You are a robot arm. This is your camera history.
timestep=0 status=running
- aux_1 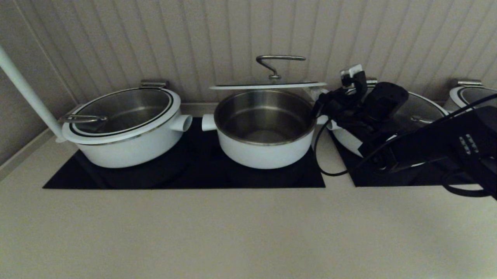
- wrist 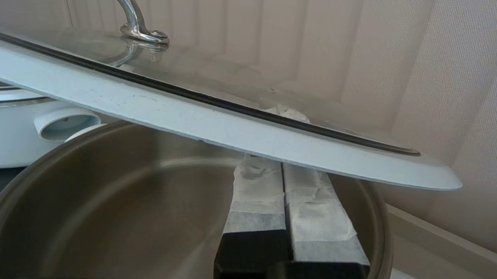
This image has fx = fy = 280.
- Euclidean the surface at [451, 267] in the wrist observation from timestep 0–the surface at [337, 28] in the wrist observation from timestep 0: 286 mm.
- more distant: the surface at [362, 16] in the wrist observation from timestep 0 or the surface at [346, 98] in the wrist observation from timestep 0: The surface at [346, 98] in the wrist observation from timestep 0.
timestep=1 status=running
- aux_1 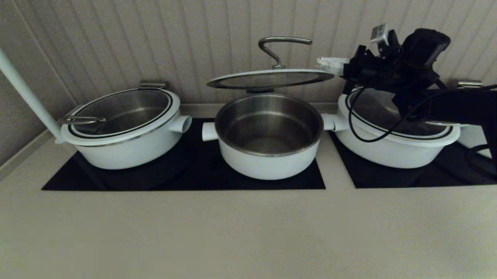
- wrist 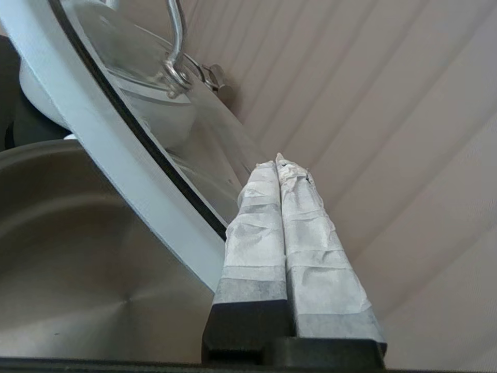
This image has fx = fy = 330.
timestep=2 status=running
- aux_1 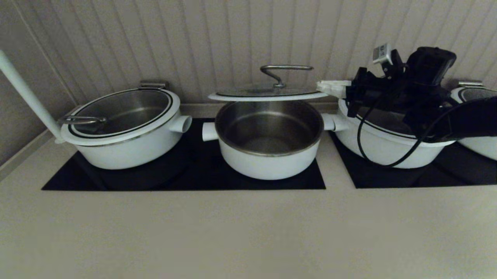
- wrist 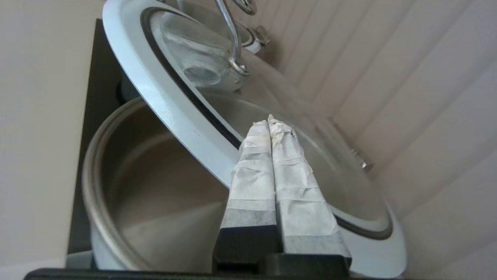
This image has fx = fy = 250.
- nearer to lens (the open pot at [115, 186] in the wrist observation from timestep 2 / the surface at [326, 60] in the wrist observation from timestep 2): The open pot at [115, 186] in the wrist observation from timestep 2.
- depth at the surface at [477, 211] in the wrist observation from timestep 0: 286 mm.
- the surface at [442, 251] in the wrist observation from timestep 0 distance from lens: 303 mm.
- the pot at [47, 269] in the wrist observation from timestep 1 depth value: 314 mm.
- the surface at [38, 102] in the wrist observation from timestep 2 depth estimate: 407 mm.
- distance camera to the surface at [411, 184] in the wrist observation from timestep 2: 339 mm.
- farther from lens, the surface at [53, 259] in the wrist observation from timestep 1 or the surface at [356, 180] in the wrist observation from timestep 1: The surface at [356, 180] in the wrist observation from timestep 1.
